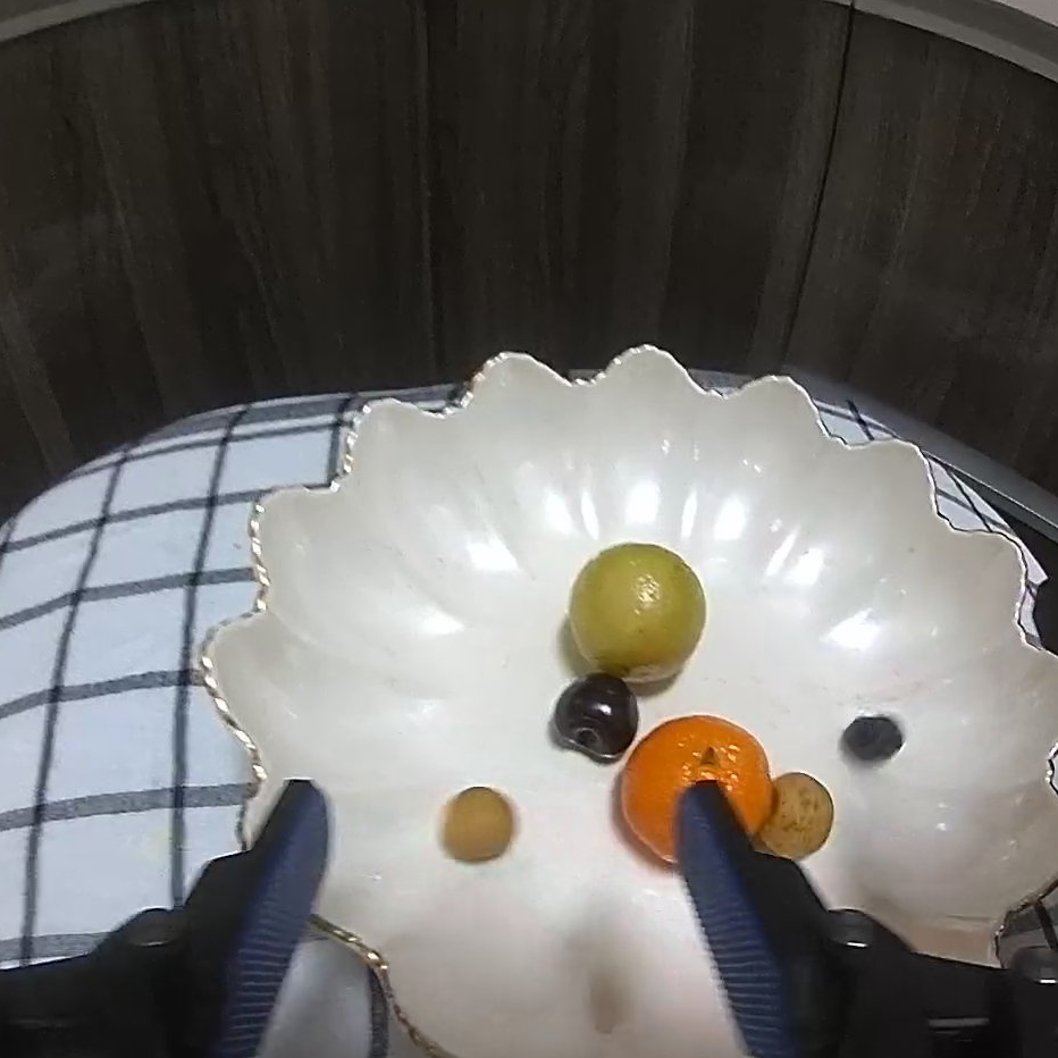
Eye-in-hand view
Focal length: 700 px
How wide should I open the fingers to get around the green fruit at (638,603)?
a) 5 centimeters
b) 48 centimeters
c) 10 centimeters
d) 22 centimeters
a)
If I'm looking through this camera, how far away is the dark round fruit at (595,715)?
a) 13 centimeters
b) 22 centimeters
b)
